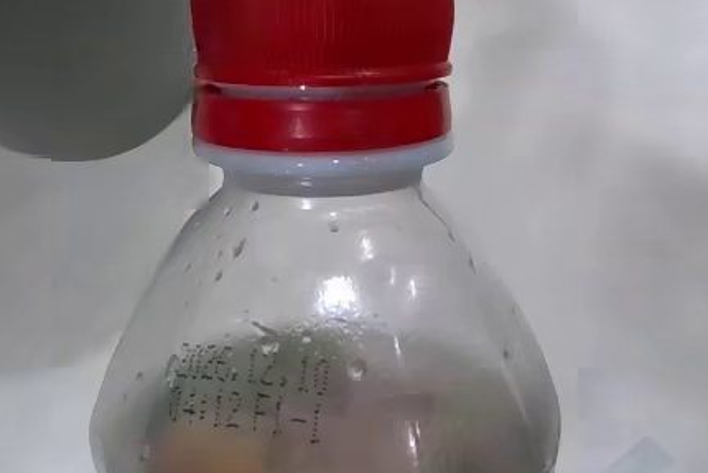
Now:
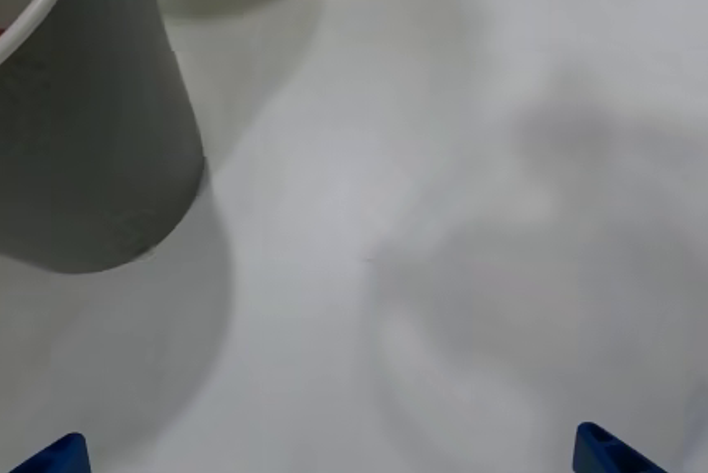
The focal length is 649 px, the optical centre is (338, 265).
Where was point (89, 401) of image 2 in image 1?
[25, 298]
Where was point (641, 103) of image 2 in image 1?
[691, 140]
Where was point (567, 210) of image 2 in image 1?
[580, 233]
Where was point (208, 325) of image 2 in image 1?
[172, 251]
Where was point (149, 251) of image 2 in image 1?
[126, 151]
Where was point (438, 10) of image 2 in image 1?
out of view
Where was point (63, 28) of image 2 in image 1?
out of view
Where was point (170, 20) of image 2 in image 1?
out of view
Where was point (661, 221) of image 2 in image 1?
[668, 272]
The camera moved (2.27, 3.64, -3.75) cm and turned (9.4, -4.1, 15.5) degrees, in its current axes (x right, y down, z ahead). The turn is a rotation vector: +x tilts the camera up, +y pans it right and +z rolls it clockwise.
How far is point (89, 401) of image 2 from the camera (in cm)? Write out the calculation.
In image 1: (25, 298)
Lens distortion: small
With the camera's turn undone = (25, 298) rotated by (-9.4, 4.1, -15.5) degrees = (105, 480)
Parallax in y = 480 - 401 = 79 px
Pixels from centre = 480 - 265 = 215 px
Depth = (focal length × move down - pixels from centre × move ahead) / parallax = (649 × 3.64 - 215 × (-3.75)) / 79 = (2362.36 - (-806.25)) / 79 = 3168.61 / 79 = 40.1 cm
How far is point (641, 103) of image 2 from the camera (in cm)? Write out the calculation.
In image 1: (691, 140)
Lens distortion: small
With the camera's turn undone = (691, 140) rotated by (-9.4, 4.1, -15.5) degrees = (708, 148)
Parallax in x = 708 - 641 = 67 px
Pixels from centre = 708 - 338 = 370 px
Depth = (focal length × move right - pixels from centre × move ahead) / parallax = (649 × 2.27 - 370 × (-3.75)) / 67 = (1473.23 - (-1387.5)) / 67 = 2860.73 / 67 = 42.7 cm
